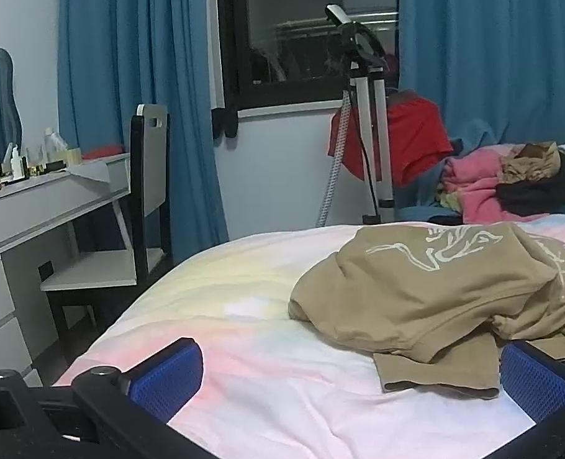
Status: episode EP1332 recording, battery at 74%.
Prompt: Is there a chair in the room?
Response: Yes, a chair stands by the white desk on the left.

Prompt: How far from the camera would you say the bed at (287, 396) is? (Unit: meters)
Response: about 0.38 metres

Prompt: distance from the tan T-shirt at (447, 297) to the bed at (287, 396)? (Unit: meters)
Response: about 0.18 metres

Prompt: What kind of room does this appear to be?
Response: A bedroom

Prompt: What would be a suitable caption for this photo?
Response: A bedroom seen from a gripper's camera, with a brown garment lying on a pastel bed.

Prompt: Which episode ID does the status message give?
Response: The status message gives episode EP1332.

